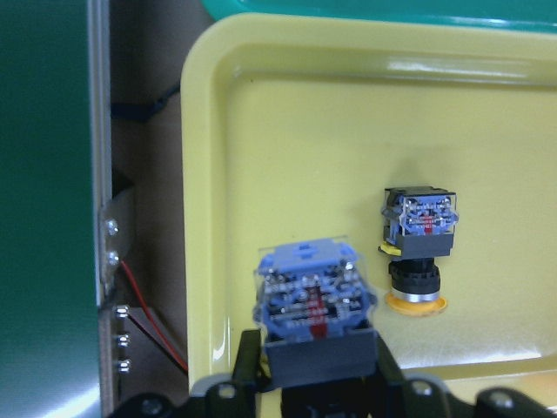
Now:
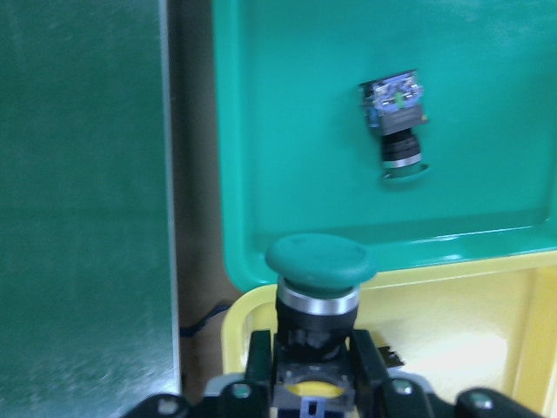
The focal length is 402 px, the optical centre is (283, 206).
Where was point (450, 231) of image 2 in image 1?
[521, 14]
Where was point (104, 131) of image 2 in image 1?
out of view
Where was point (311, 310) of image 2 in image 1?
out of view
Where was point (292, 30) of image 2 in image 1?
out of view
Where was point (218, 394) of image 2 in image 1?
on the gripper
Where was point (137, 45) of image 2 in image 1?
out of view
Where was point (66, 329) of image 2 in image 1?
out of view
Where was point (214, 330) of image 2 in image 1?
[175, 117]
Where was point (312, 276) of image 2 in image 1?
out of view
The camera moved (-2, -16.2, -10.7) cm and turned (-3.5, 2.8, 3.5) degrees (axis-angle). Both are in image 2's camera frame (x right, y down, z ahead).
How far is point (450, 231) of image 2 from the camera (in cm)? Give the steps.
In image 1: (521, 14)
Lens distortion: small
Without the rotation = (521, 14) rotated by (3.5, -2.8, -3.5) degrees = (490, -25)
Disparity in y = -25 - 231 = -256 px
Pixels from centre = -25 - 206 = -231 px
Depth = (focal length * move down - pixels from centre * move ahead) / disparity = (402 * (-16.2) - (-231) * (-10.7)) / (-256) = (-6512.4 - 2471.7) / (-256) = -8984.1 / (-256) = 35.1 cm
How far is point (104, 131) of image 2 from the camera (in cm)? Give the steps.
In image 1: out of view, so can't triangulate
Estimated depth ≈ 20.9 cm
